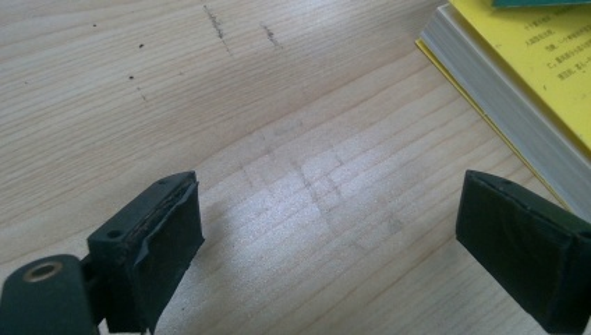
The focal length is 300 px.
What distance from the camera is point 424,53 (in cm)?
14.2

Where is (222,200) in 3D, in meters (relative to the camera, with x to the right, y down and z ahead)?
(-0.028, 0.012, 0.115)

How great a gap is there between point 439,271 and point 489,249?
0.031 meters

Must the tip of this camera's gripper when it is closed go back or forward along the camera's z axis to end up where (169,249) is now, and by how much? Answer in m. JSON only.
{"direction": "back", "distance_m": 0.040}

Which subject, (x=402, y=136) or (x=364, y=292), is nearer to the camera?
(x=364, y=292)

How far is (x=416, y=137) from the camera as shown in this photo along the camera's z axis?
0.416 feet

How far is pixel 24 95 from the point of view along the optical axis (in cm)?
12.9

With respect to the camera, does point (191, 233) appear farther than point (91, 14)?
No

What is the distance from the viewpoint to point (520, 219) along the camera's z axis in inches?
2.77

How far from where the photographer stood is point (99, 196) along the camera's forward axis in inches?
4.51

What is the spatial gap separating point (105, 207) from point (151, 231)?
2.44 inches

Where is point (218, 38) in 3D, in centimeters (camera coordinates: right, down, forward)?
(-3.7, -6.1, 14.3)

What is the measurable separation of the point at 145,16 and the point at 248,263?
12.8 cm

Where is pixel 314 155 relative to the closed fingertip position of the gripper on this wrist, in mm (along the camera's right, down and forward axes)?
(-2, -12, 9)

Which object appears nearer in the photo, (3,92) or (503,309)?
(503,309)

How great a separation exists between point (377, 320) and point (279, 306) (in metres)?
0.033

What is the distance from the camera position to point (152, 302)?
66mm

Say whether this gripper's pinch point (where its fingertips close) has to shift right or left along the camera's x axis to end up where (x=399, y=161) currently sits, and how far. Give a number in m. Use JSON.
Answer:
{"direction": "right", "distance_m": 0.032}

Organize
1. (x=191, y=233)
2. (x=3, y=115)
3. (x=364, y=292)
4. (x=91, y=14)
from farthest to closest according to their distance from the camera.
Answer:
(x=91, y=14)
(x=3, y=115)
(x=364, y=292)
(x=191, y=233)

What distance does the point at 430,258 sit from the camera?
4.31 inches

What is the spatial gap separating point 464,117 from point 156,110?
5.22 inches

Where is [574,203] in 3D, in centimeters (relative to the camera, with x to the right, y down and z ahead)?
(10.7, 1.4, 11.5)

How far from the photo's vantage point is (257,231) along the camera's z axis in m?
0.111

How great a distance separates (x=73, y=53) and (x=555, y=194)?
21.6cm

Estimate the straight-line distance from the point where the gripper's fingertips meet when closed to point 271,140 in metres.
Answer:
0.029

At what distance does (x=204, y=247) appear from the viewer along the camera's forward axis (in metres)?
0.109

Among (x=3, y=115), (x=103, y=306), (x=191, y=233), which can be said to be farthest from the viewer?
(x=3, y=115)
